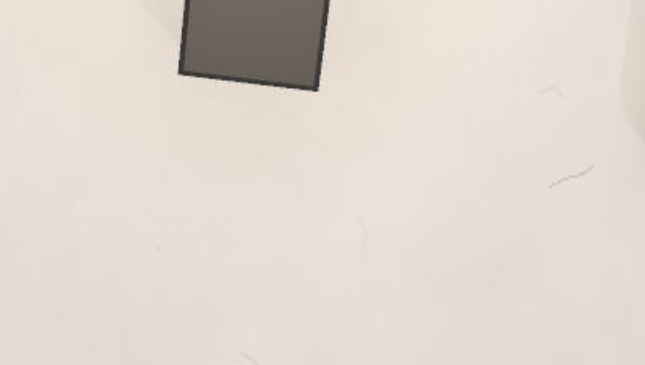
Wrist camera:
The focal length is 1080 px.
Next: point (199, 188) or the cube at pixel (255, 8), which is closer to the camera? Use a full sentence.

Comparing point (199, 188) and the cube at pixel (255, 8), the smaller distance from the camera belongs to the cube at pixel (255, 8).

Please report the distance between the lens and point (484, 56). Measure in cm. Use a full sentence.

In this image, the depth of point (484, 56) is roughly 24.5 cm.

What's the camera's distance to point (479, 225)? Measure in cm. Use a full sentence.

The z-distance from the camera to point (479, 225) is 25.5 cm.

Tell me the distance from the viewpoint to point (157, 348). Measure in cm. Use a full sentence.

The distance between the lens and point (157, 348) is 25.9 cm.

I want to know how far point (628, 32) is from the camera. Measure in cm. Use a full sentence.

Point (628, 32) lies at roughly 24.5 cm from the camera.

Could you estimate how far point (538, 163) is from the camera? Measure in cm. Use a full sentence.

Point (538, 163) lies at roughly 25.2 cm from the camera.

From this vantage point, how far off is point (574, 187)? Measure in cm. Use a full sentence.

The estimated depth of point (574, 187) from the camera is 25.4 cm.

